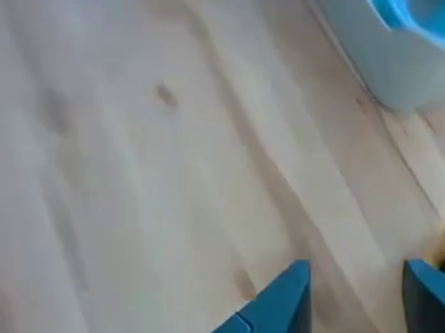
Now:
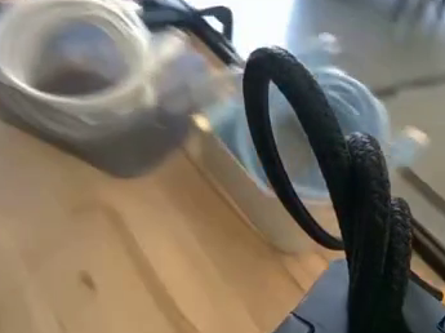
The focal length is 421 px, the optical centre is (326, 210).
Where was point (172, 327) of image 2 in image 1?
[254, 164]
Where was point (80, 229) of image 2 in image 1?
[158, 33]
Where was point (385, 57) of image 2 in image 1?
out of view
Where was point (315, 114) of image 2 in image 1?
moved
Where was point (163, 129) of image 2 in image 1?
out of view
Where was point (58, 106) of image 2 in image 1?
out of view
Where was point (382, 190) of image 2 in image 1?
moved
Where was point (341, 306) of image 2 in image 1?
on the gripper
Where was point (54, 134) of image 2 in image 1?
out of view
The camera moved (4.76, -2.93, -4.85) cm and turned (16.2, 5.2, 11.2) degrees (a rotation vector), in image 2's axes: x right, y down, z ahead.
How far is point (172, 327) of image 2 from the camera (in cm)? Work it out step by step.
Same point in image 1: (254, 164)
Lens distortion: small
Corrected for the turn = (254, 164) rotated by (-16.2, -5.2, -11.2) degrees = (217, 303)
Disparity in x = 217 − 172 = 45 px
Pixels from centre = 217 − 326 = -109 px
Depth = (focal length × move right − pixels from centre × move ahead) / disparity = (421 × 4.76 − (-109) × (-4.85)) / 45 = (2003.96 − 528.65) / 45 = 1475.31 / 45 = 32.8 cm
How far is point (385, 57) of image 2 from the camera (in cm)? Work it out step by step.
Same point in image 1: out of view, so can't triangulate
Depth by eye ≈ 269.9 cm
